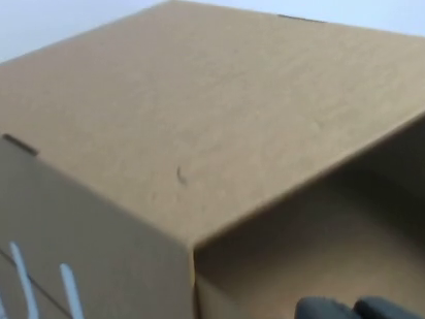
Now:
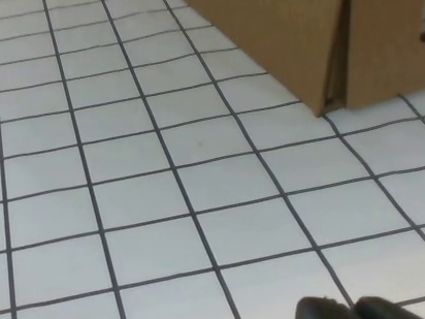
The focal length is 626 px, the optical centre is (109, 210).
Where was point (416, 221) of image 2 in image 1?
out of view
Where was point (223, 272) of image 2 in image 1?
out of view
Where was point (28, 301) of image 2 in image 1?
out of view
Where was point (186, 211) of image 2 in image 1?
out of view
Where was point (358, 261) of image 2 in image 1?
out of view
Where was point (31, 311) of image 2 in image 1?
out of view
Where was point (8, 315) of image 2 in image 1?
out of view
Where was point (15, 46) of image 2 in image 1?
out of view
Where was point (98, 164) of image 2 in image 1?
out of view
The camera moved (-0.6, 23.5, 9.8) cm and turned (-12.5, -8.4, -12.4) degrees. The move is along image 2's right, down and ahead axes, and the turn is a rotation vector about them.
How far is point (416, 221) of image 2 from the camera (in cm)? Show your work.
Match in image 1: out of view, so can't triangulate
Depth ≈ 26.6 cm
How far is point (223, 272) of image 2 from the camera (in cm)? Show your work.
Match in image 1: out of view, so can't triangulate
Depth ≈ 25.9 cm
